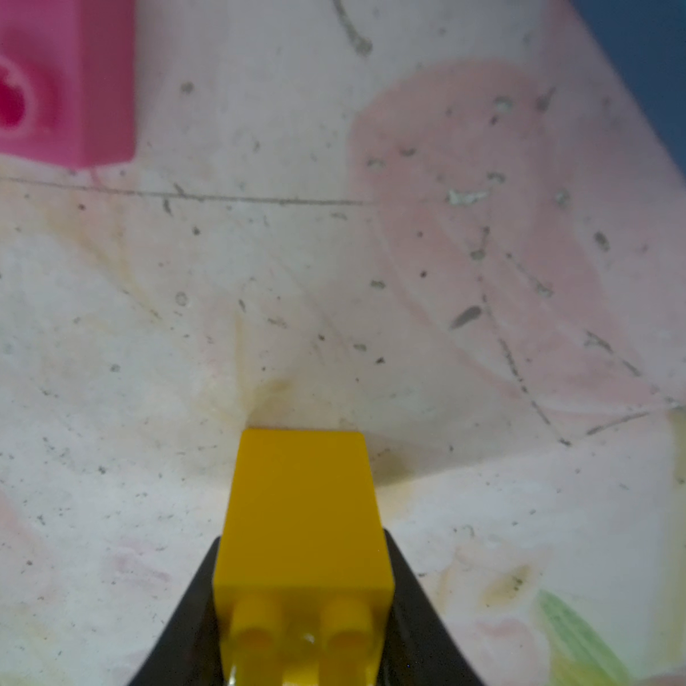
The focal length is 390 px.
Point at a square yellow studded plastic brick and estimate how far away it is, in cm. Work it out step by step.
Pixel: (302, 579)
Edges: (218, 557), (388, 557)
Size in pixels = 388 - 218 = 170 px
Physical size ~ 3.2 cm
Distance = focal length * physical size / size in pixels = 390 * 3.2 / 170 = 7.3 cm
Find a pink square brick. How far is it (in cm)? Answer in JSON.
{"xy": [43, 103], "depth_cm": 5.3}
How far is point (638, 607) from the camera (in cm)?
12.6
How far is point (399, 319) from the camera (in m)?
0.088
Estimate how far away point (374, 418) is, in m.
0.099
